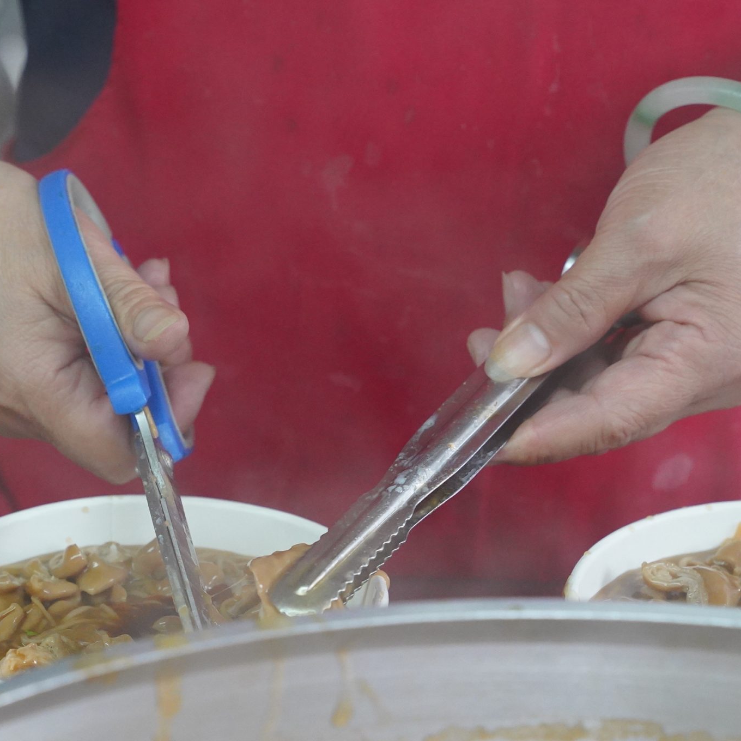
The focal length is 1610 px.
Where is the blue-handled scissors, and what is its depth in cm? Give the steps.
Pixel: (127, 388)
Endpoints: (52, 175), (207, 626)
Size in the image = √((207 − 52)² + (626 − 175)²) = 477 px
Real size ≈ 14.2 cm
Depth = focal length × real size / size in the image = 1610 × 14.2 / 477 = 47.9 cm
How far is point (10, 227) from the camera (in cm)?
51.4
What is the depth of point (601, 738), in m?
0.385
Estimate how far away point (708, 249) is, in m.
0.500
